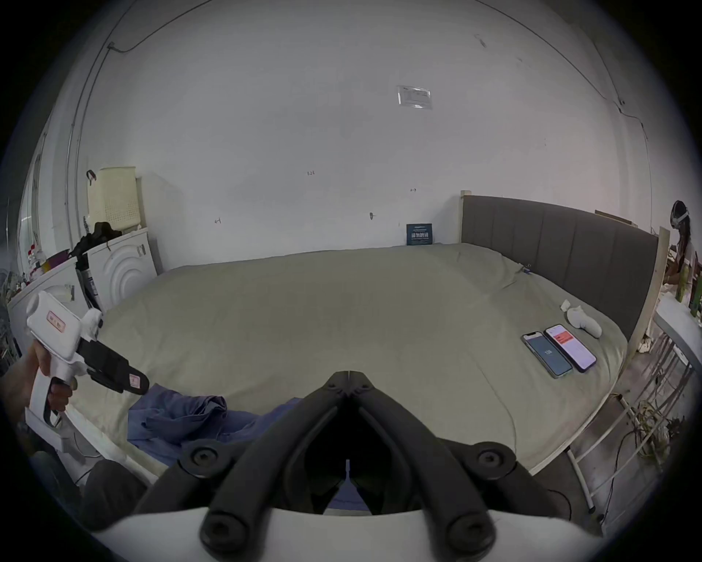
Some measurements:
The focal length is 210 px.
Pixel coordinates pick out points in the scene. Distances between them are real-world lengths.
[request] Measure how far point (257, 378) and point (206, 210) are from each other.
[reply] About 49.4 inches
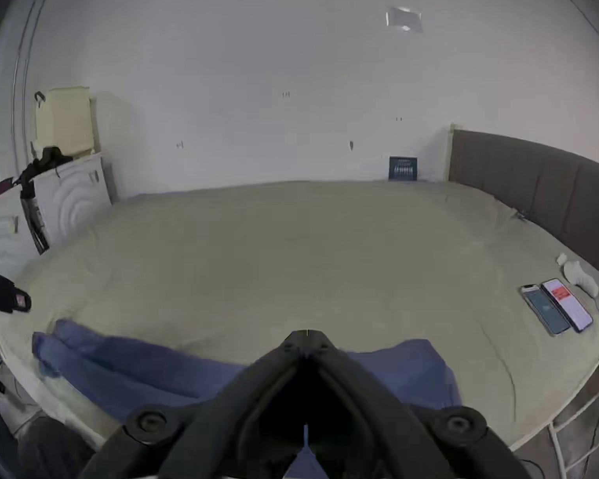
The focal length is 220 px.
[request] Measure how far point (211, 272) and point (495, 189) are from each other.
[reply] About 42.3 inches
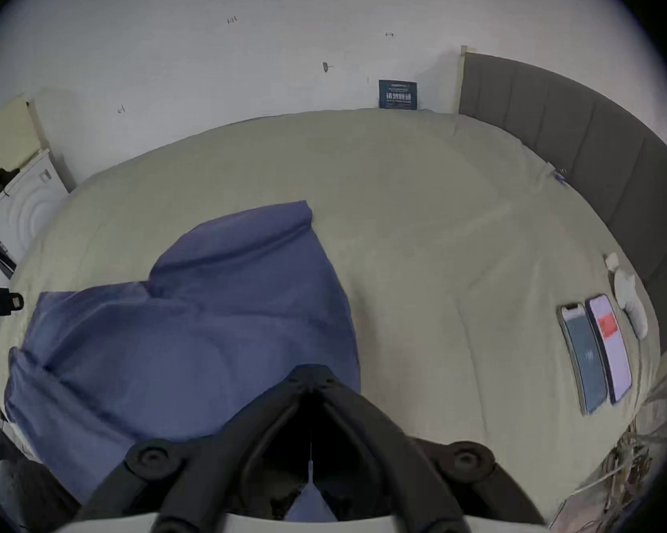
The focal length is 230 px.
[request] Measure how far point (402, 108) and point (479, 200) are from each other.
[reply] About 31.8 inches
